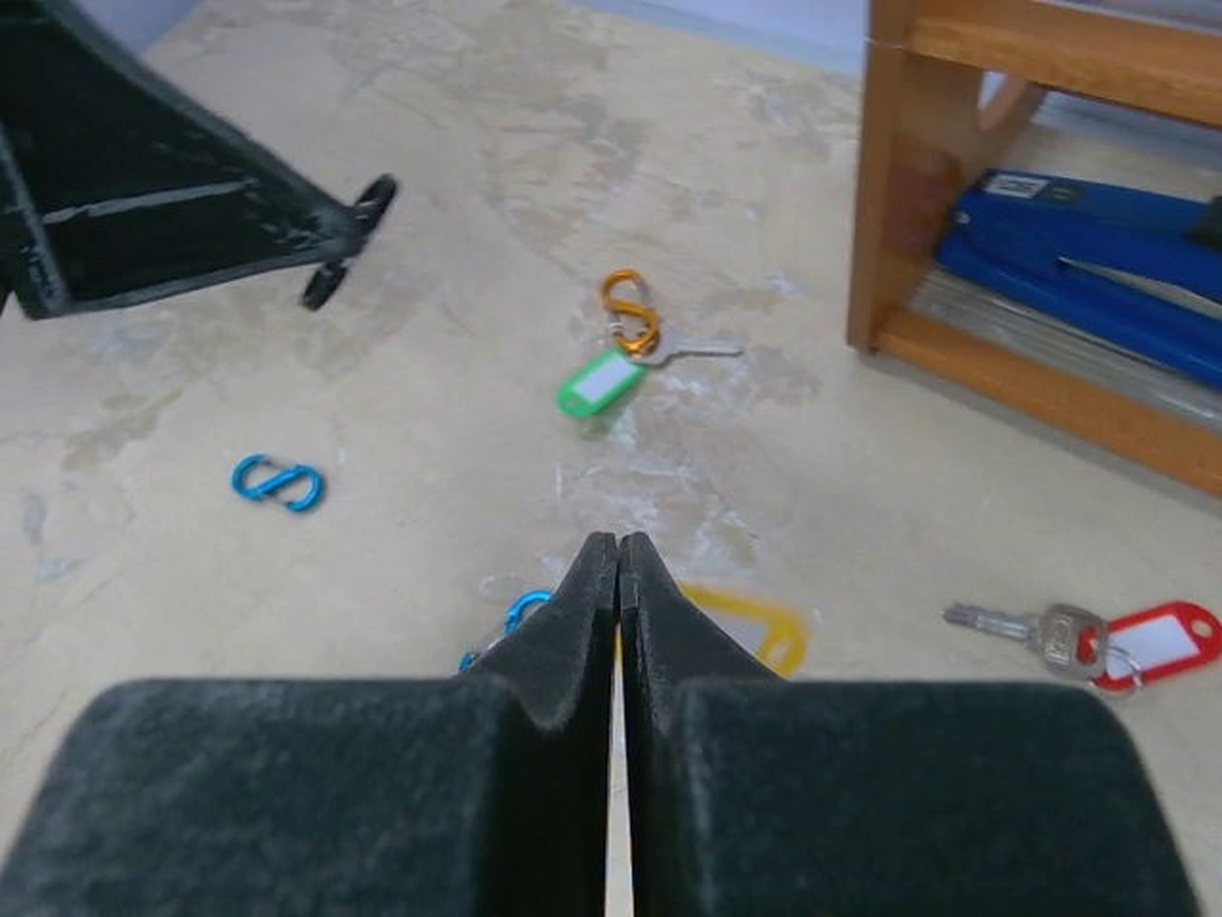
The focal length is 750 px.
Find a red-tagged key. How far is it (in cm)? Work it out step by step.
Location: (1173, 639)
Endpoints: (1144, 612), (1166, 677)
Size in the image = √((1166 - 1144)² + (677 - 612)²) = 69 px
Real size ≈ 2.2 cm
Distance = focal length × real size / size in the image = 750 × 2.2 / 69 = 23.9 cm
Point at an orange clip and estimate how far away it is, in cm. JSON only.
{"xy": [621, 306], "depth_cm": 36.3}
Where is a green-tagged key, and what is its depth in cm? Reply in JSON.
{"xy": [608, 373], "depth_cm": 34.6}
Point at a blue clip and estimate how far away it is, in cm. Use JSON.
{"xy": [287, 476], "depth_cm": 36.3}
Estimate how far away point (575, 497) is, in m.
0.329
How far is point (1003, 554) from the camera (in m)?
0.279
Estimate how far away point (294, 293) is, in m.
0.425
